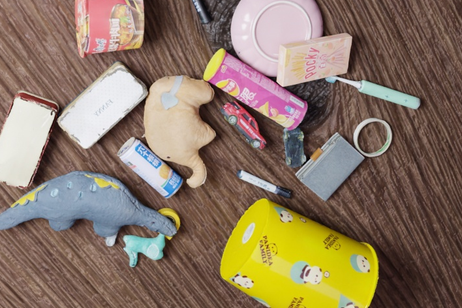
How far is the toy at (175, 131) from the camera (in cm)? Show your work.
Opposite edges: (190, 76), (190, 187)
Physical span across the line of sight ≈ 21.7 cm
Span in pixels = 187 - 76 = 111 px
Focal length ≈ 600 px
Depth = focal length × physical span / span in pixels = 600 × 21.7 / 111 = 117.3 cm
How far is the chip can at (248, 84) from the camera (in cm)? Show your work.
Opposite edges: (208, 61), (303, 117)
Physical span across the line of sight ≈ 22.1 cm
Span in pixels = √((303 - 208)² + (117 - 61)²) = 110 px
Depth = focal length × physical span / span in pixels = 600 × 22.1 / 110 = 120.5 cm
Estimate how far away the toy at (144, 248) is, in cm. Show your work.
Opposite edges: (123, 248), (163, 248)
Physical span across the line of sight ≈ 8.4 cm
Span in pixels = 163 - 123 = 40 px
Depth = focal length × physical span / span in pixels = 600 × 8.4 / 40 = 126.0 cm
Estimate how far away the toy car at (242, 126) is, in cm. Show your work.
Opposite edges: (224, 104), (265, 145)
Physical span across the line of sight ≈ 11.9 cm
Span in pixels = √((265 - 224)² + (145 - 104)²) = 58 px
Depth = focal length × physical span / span in pixels = 600 × 11.9 / 58 = 123.1 cm
